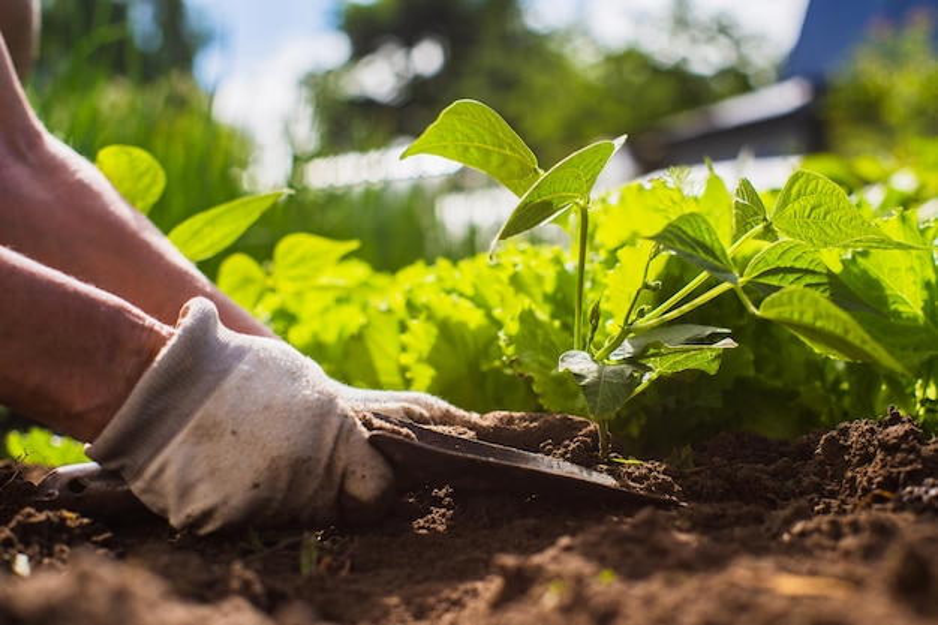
**Question:** Determine whether the bean plant leaf at (x=826, y=327) is located at a distance greater than 42 centimetres from the camera. Yes or no?
**Answer:** yes

**Question:** Is the separation between the leafy green plant at (x=700, y=245) and the camera under 30 centimetres? Yes or no?
**Answer:** no

**Question:** How far is the white gardening glove at (x=241, y=436) away from the bean plant leaf at (x=826, y=327)?
**Answer:** Between the white gardening glove at (x=241, y=436) and the bean plant leaf at (x=826, y=327), the distance is 27.7 centimetres.

**Question:** Which of pixel (x=29, y=165) and pixel (x=457, y=116) is the camera farther from?
**Answer:** Of pixel (x=29, y=165) and pixel (x=457, y=116), the camera is farther from pixel (x=29, y=165).

